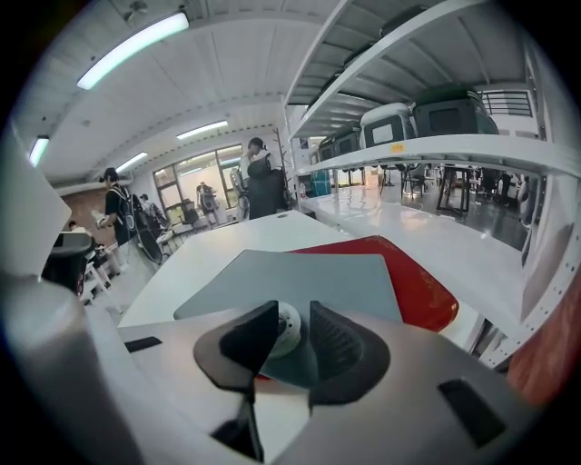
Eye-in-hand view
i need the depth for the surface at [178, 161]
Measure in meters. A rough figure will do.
3.82 meters, roughly.
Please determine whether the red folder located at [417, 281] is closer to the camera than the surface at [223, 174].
Yep.
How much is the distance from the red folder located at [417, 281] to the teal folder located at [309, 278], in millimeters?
Best guess: 133 millimeters.
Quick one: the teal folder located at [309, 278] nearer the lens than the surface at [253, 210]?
Yep.
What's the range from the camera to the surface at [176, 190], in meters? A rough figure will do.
I'd say 4.19 meters.
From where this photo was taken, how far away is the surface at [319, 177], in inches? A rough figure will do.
It's roughly 170 inches from the lens.
